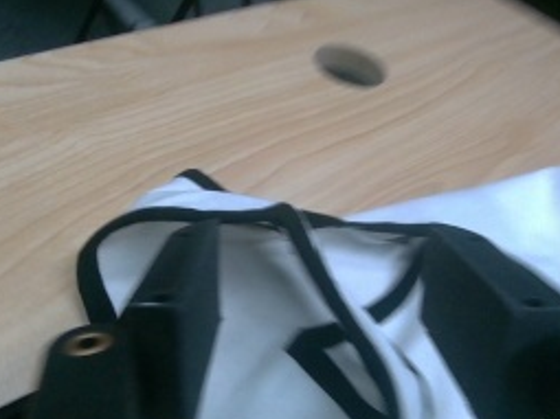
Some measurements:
Question: Can you tell how far the surface at (12, 5) is from the camera (centimetres)? Roughly is fine. Format: JSON
Answer: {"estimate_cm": 150}

Question: Can you tell how far the surface at (128, 180) is from the camera (centimetres)? Roughly is fine. Format: JSON
Answer: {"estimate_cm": 21}

Question: Can you tell how far the surface at (304, 378) is from the camera (centimetres)? Roughly is fine. Format: JSON
Answer: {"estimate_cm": 15}

Question: Can you tell how far the surface at (416, 121) is from the camera (centimetres)? Roughly is fine. Format: JSON
Answer: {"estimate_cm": 29}

Question: Can you tell how far the surface at (251, 367) is from the camera (centimetres)? Roughly is fine. Format: JSON
Answer: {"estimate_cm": 15}

Question: Can you tell how far the surface at (178, 154) is from the camera (centimetres)? Roughly is fine. Format: JSON
Answer: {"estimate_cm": 23}

Question: Range to the surface at (275, 336) (centimetres)? Roughly is fine. Format: JSON
Answer: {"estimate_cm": 16}

Question: How far do you reckon the surface at (178, 154) is from the surface at (416, 121) (centimetres)? Roughly is fine. Format: JSON
Answer: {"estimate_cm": 15}

